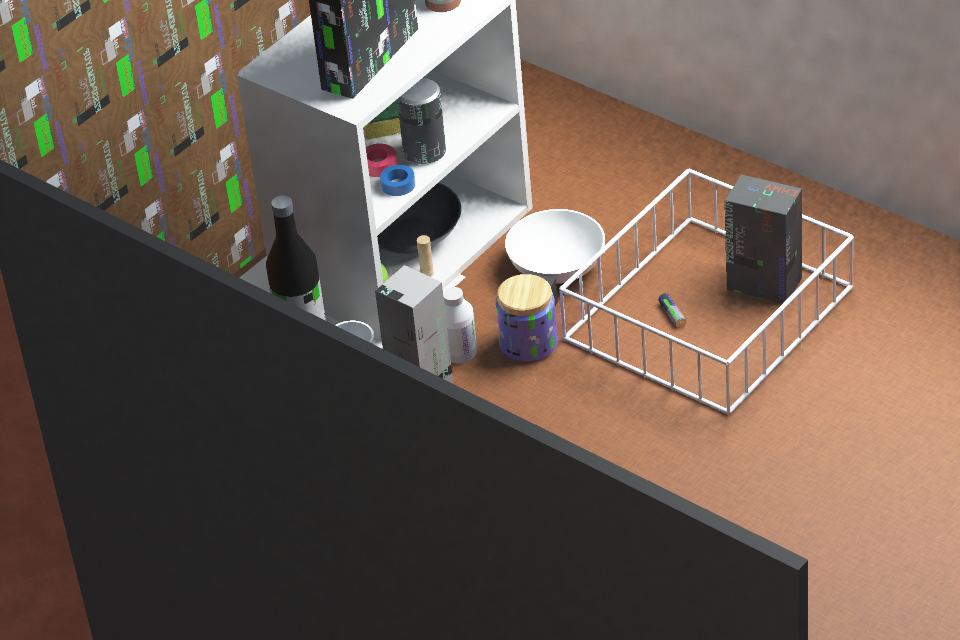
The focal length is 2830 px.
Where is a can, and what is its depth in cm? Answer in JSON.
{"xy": [422, 123], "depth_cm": 424.7}
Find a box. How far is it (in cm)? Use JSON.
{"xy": [763, 238], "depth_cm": 426.2}
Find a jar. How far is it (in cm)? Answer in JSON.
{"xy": [526, 318], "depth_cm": 421.5}
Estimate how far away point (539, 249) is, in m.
4.461
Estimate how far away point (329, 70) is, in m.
4.089
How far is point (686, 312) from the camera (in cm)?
433.3
